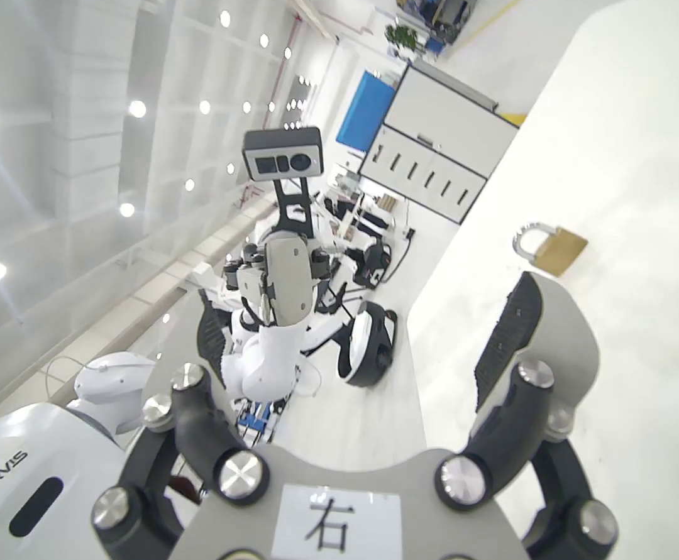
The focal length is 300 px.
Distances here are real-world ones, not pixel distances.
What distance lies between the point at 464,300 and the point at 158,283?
5765 mm

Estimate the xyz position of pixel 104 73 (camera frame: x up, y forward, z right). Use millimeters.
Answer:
(2274, 3002, -2581)

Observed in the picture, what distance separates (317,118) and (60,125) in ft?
15.11

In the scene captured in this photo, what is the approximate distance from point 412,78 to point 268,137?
216.7 cm

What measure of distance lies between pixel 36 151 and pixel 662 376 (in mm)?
4411

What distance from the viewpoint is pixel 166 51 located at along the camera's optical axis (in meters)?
3.52

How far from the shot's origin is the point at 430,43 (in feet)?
17.06

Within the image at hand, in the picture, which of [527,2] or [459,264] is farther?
[527,2]

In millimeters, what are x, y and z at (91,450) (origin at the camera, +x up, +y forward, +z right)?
(-226, 371, -326)

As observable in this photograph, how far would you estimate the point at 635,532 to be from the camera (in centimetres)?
15.0

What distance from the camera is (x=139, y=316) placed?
467.7 cm

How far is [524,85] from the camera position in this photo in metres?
2.24

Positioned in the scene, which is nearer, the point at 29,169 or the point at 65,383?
the point at 29,169

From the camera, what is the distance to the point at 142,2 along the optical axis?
295.7 cm

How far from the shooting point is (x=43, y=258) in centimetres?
335.7

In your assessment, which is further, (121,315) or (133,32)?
(121,315)

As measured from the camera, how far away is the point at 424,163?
2158 millimetres
